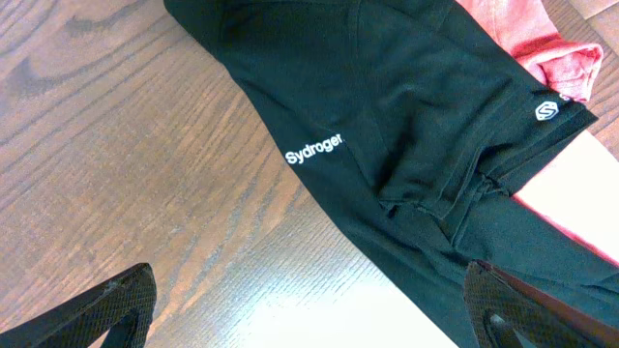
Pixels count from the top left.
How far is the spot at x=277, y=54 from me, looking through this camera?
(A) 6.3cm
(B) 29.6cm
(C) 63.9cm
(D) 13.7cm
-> (B)
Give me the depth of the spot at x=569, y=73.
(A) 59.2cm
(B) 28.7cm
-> (B)
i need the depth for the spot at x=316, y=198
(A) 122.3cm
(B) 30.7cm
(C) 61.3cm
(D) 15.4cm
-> (B)
